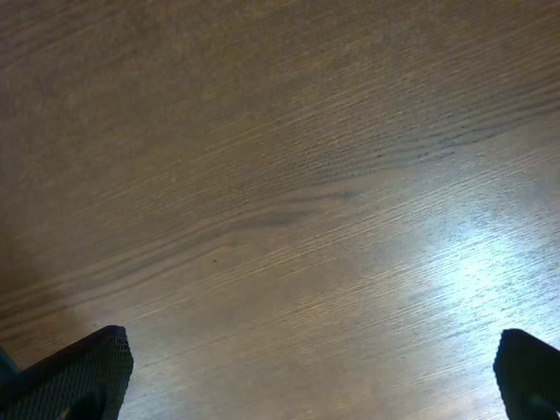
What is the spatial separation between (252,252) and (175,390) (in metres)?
0.148

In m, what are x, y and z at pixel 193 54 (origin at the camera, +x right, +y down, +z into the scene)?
(-0.056, -0.101, 0.251)

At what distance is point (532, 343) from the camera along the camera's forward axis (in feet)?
0.254

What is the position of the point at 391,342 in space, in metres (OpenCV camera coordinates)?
(0.096, 0.113, 0.316)

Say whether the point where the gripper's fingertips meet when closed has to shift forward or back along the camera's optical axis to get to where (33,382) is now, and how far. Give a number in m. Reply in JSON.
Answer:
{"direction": "back", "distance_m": 0.026}

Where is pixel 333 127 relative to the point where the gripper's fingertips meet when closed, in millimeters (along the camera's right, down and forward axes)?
(29, -92, 167)

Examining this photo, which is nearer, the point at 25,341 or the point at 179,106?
the point at 179,106

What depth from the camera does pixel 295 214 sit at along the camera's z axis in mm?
282

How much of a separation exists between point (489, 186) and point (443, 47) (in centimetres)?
10.6

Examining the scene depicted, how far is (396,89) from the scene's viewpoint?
0.827 feet

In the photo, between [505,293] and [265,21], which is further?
[505,293]

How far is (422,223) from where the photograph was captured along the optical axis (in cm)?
28.1

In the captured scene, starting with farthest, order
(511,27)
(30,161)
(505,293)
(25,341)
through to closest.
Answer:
(25,341) → (505,293) → (30,161) → (511,27)

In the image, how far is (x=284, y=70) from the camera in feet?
0.825

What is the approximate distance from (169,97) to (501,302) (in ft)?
0.995

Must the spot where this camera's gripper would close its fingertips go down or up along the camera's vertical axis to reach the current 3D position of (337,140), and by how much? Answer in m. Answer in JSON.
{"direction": "up", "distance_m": 0.083}

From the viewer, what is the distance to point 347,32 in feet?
0.797

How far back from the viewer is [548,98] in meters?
0.249

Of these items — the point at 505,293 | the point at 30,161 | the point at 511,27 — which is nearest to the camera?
the point at 511,27

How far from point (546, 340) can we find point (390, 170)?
0.214m

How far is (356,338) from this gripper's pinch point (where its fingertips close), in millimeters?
240

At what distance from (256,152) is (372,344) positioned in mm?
189

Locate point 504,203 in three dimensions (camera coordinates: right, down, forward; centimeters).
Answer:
(17.2, -0.5, 27.4)

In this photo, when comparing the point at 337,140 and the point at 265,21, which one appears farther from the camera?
the point at 337,140

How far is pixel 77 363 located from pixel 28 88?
24.7cm

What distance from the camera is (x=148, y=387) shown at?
0.335 metres

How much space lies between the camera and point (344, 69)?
0.250 metres
